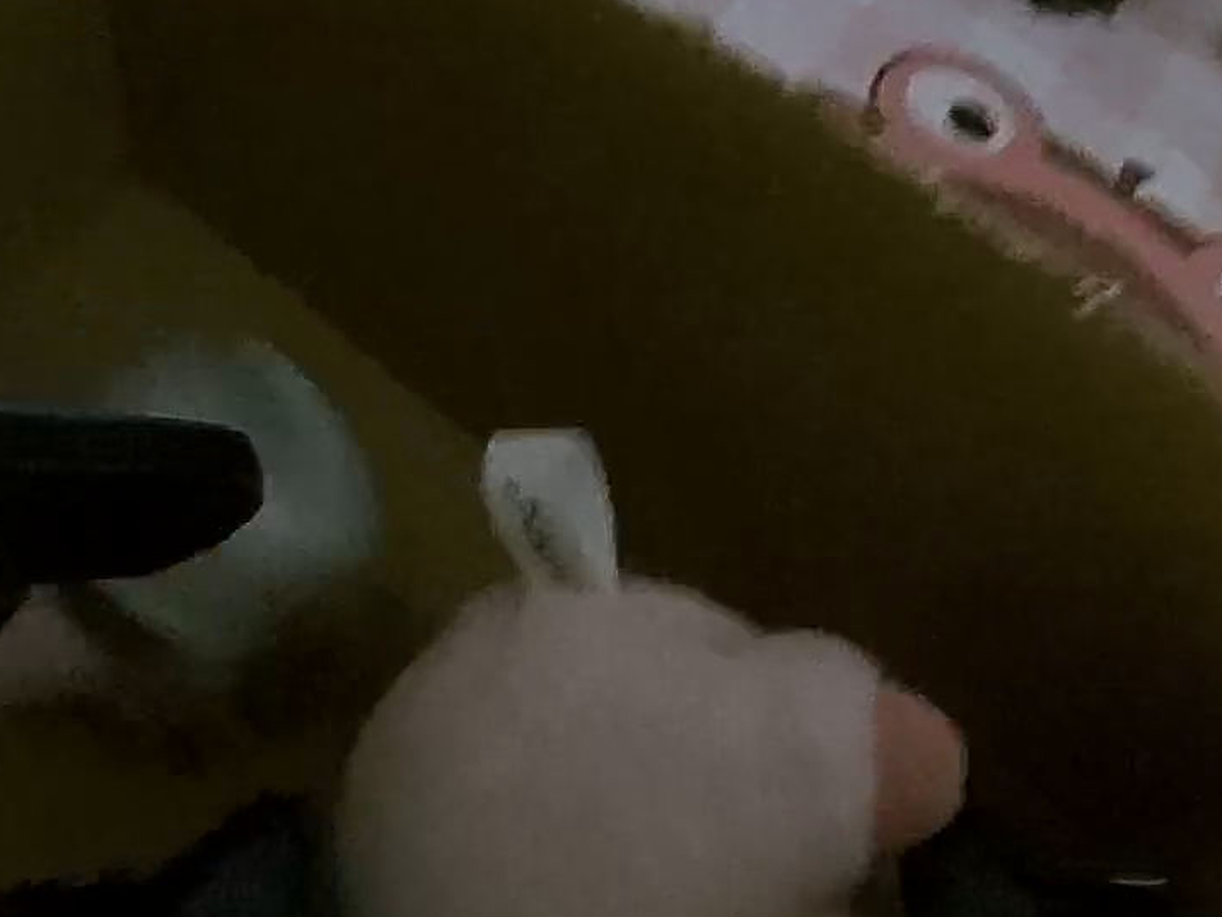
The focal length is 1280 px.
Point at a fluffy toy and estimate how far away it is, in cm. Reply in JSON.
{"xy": [622, 864], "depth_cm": 11.1}
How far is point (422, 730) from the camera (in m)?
0.118
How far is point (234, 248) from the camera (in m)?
0.230
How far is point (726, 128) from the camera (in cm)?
14.1
